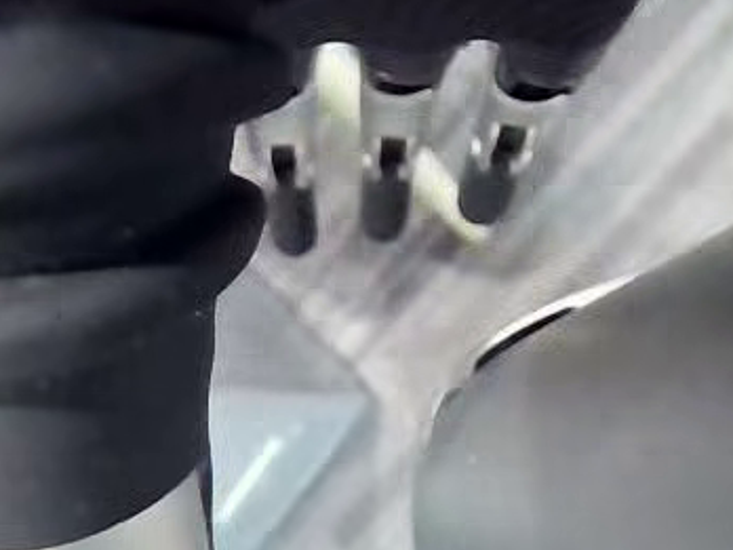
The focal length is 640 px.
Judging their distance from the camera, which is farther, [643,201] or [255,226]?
[643,201]

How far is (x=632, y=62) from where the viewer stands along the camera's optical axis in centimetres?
57.9

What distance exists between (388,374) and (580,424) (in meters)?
0.555

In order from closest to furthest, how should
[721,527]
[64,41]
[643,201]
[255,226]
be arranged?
[64,41], [255,226], [721,527], [643,201]

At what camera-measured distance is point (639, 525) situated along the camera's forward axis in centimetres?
7.8

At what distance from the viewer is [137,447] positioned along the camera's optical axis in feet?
0.199

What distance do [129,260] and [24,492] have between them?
0.077 ft

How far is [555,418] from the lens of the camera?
9.2cm

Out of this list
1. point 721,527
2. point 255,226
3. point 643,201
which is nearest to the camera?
point 255,226

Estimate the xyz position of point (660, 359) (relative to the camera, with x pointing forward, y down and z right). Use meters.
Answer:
(0.085, 0.011, 0.040)

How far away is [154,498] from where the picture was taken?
0.210 feet

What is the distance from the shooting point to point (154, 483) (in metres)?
0.063

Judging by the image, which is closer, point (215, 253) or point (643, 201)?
point (215, 253)

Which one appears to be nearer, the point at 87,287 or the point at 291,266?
the point at 87,287

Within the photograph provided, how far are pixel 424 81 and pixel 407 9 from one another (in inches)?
4.10

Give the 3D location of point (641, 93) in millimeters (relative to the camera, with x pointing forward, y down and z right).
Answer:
(573, -162, 245)

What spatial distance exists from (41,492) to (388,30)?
2.27 inches

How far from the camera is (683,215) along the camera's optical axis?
1.787 feet

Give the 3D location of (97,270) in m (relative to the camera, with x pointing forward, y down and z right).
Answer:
(0.053, 0.000, -0.022)

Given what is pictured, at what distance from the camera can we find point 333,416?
0.566 meters

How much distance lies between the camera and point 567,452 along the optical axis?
8.9 centimetres

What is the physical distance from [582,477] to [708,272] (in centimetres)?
3.3
